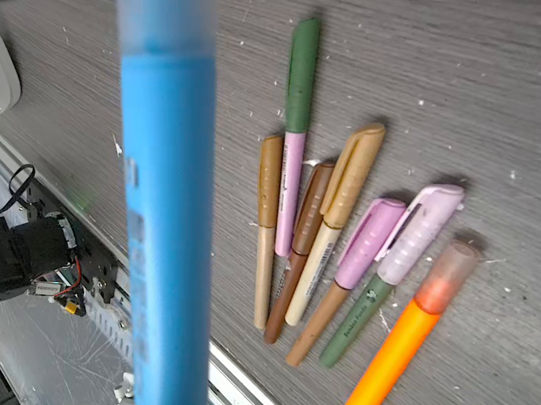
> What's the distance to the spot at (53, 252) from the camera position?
Approx. 415mm.
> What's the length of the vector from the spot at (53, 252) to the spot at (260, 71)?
Approx. 311mm.
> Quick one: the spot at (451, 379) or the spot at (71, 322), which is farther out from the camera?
The spot at (71, 322).
